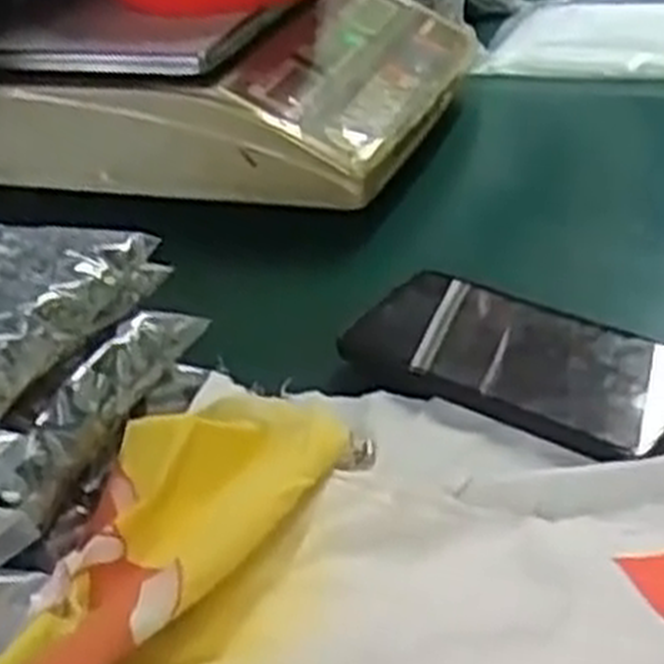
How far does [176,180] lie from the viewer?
68.2 centimetres

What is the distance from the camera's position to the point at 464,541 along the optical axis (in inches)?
16.67

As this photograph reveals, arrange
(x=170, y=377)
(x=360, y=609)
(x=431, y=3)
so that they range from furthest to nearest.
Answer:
1. (x=431, y=3)
2. (x=170, y=377)
3. (x=360, y=609)

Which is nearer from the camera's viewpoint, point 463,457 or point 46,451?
point 46,451

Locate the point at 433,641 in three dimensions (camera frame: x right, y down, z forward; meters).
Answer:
(0.035, 0.108, 0.387)

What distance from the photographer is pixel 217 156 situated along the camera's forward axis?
659mm

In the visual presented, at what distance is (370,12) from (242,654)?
1.745ft

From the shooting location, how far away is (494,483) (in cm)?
43.7

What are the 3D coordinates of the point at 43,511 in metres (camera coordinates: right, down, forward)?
(-0.109, 0.068, 0.419)

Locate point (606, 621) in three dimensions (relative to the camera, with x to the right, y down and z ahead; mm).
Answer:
(96, 101, 388)

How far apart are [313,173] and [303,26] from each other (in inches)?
6.16

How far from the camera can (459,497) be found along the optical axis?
1.424ft

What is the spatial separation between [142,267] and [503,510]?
191 millimetres

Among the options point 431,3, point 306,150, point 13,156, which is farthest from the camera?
point 431,3

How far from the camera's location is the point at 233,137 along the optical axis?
64.9cm

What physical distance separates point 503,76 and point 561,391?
433 millimetres

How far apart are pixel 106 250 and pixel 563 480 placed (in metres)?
0.213

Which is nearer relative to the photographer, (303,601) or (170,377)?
(303,601)

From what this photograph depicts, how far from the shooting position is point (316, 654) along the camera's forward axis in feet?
1.259

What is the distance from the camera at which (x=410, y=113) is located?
710 millimetres

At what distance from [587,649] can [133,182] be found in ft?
1.401

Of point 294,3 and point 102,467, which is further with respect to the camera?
point 294,3

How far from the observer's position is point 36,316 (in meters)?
0.427
